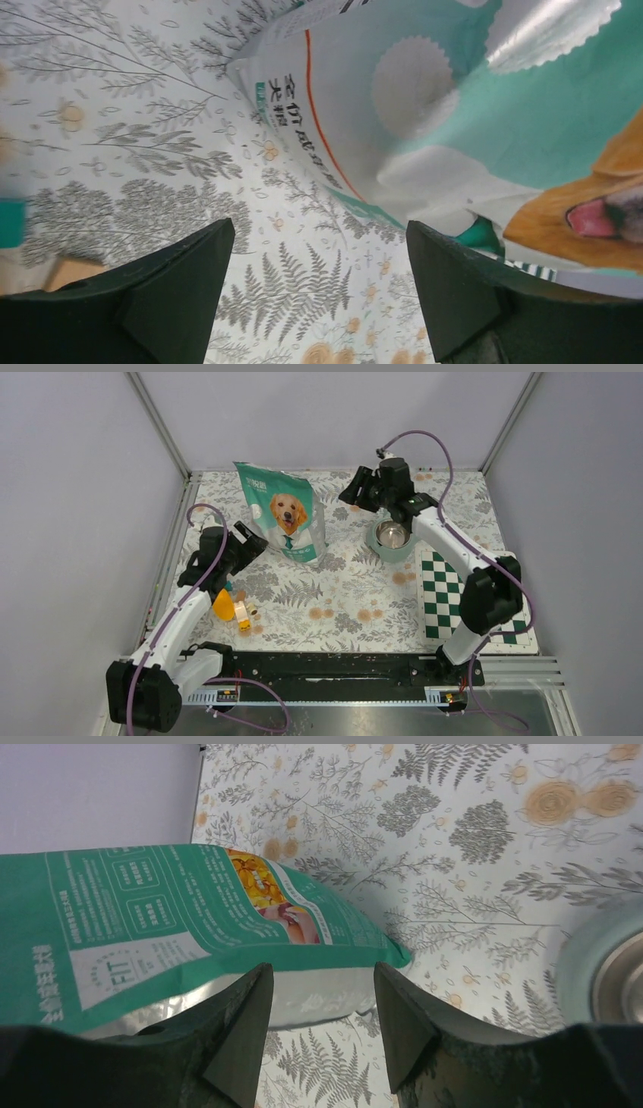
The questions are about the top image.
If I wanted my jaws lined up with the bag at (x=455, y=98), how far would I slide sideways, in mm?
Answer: right by 54 millimeters
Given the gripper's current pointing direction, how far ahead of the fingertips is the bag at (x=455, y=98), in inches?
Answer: 1.1 inches
